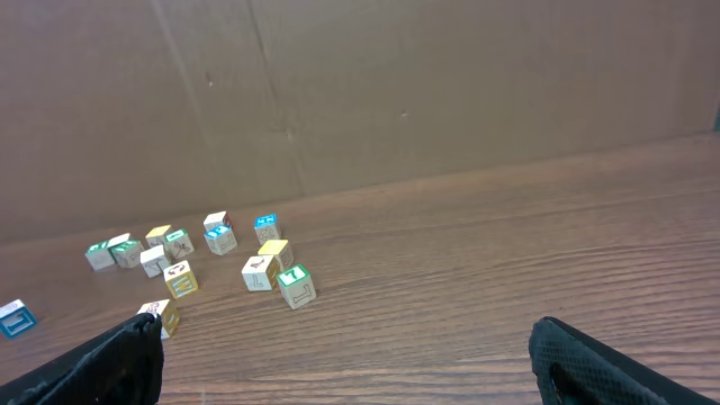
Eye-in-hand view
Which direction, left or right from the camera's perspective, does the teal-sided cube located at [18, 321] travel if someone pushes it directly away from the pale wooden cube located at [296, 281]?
Left
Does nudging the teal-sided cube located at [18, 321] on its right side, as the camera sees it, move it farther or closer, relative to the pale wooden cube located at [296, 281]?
Farther
